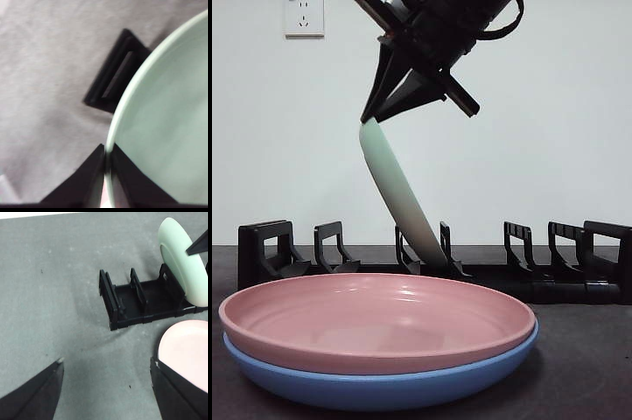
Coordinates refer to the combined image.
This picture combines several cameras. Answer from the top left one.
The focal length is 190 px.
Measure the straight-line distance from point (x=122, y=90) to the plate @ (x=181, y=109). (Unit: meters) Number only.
0.138
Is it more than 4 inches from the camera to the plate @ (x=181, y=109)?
Yes
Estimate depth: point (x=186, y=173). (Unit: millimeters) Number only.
167
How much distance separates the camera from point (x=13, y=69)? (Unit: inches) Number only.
19.9
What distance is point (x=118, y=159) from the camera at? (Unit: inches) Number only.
3.9
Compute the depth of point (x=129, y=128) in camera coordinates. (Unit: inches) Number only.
5.3
